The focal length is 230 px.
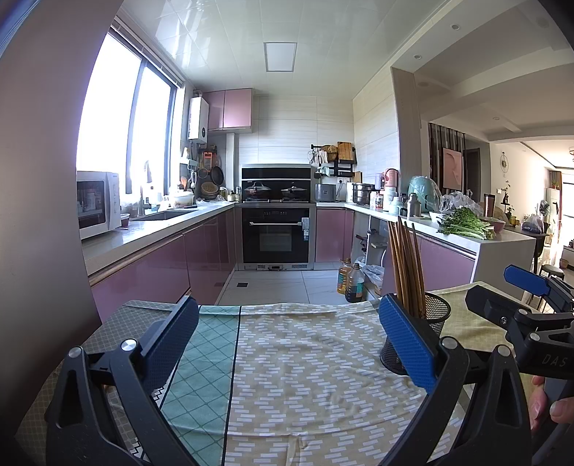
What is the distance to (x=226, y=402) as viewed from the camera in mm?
205

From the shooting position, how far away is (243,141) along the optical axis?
2.816m

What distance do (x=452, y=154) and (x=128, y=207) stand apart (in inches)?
171.77

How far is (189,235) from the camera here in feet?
3.904

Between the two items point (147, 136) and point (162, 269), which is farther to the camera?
point (147, 136)

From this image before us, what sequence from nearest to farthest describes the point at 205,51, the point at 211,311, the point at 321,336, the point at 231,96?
1. the point at 321,336
2. the point at 211,311
3. the point at 205,51
4. the point at 231,96

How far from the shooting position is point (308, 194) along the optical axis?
2.679 m

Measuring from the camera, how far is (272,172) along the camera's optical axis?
2775 millimetres

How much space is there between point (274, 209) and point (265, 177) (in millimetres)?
559

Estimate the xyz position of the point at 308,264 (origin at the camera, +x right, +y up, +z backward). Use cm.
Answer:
(25.1, -37.0, -260.3)

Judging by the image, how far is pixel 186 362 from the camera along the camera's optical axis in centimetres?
26.5

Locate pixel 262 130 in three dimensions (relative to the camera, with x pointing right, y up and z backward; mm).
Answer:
(-325, 1378, -2795)

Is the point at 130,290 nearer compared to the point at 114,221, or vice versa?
the point at 130,290

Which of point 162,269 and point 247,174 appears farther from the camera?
point 247,174

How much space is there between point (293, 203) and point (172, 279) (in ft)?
5.612

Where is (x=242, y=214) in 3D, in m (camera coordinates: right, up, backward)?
(-0.489, 0.206, -2.459)

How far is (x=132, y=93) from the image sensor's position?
4.097 ft

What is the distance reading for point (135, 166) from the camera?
1.533 m

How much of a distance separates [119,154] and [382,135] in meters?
2.400

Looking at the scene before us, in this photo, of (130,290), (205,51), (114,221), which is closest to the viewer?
(130,290)

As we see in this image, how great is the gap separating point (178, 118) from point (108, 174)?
1771 millimetres

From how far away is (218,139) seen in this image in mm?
2753

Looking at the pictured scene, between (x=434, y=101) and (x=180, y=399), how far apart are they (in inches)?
144.79
